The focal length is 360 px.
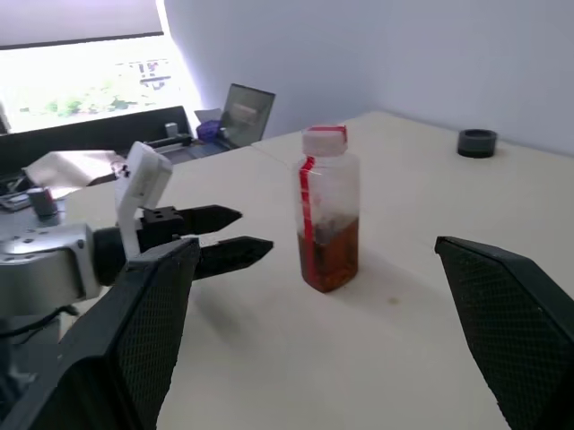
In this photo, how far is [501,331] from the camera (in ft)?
0.239

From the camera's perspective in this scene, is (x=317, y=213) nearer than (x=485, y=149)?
Yes

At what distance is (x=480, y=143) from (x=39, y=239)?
0.615m

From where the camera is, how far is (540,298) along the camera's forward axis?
64 mm

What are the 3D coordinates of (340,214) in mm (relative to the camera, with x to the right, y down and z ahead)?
(52, -1, 311)

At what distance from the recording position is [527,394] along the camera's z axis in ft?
0.215

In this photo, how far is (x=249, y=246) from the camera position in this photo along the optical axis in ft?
0.985

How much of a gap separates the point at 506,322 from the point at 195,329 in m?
0.289

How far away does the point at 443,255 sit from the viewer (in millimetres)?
100

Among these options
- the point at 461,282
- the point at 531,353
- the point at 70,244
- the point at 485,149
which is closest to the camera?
the point at 531,353

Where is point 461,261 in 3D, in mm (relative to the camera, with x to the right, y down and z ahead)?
(46, 11, 89)

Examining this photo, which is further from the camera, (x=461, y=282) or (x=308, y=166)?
(x=308, y=166)

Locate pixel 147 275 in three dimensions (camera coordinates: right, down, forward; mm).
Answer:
(-27, 12, 72)

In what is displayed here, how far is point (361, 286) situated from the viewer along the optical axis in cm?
35.8

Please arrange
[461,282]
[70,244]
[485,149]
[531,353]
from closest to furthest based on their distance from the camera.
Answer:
1. [531,353]
2. [461,282]
3. [70,244]
4. [485,149]

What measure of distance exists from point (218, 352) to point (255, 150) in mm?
530

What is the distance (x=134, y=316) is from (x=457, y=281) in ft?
0.256

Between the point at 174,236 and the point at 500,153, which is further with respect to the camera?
the point at 500,153

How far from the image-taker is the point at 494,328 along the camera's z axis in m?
0.075

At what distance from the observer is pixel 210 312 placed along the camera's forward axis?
338 mm

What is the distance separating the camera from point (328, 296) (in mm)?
349

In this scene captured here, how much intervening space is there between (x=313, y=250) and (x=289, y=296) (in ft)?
0.195

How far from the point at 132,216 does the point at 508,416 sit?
0.251m
